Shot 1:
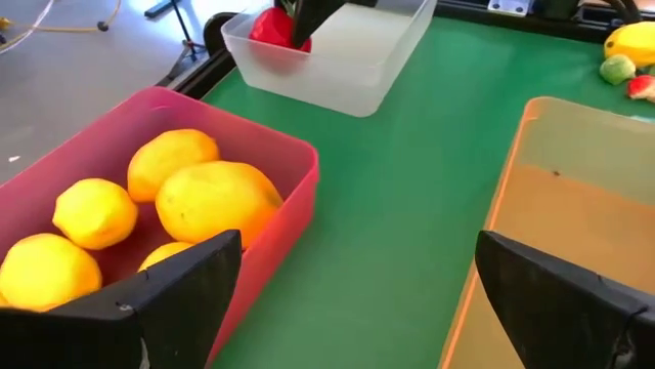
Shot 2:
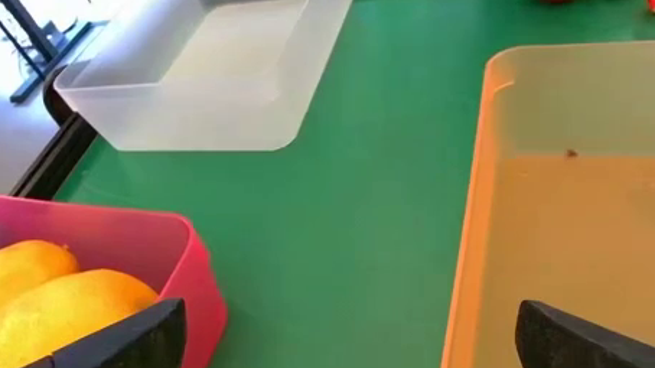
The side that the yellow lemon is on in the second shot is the left.
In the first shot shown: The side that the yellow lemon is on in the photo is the left.
